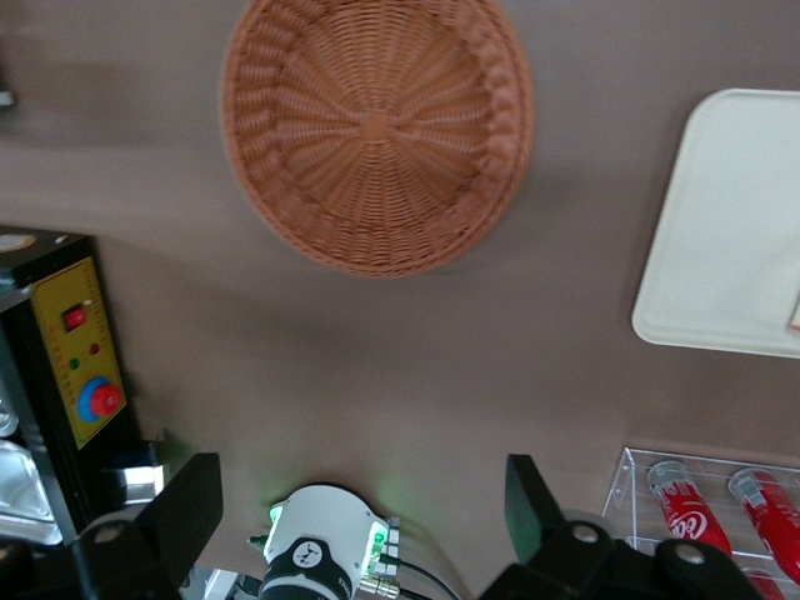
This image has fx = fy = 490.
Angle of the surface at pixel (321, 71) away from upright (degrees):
90 degrees
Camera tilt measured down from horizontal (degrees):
63 degrees
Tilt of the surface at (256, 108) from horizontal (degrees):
56 degrees
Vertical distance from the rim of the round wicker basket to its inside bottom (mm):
43 mm
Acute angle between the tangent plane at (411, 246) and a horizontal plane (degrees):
52 degrees
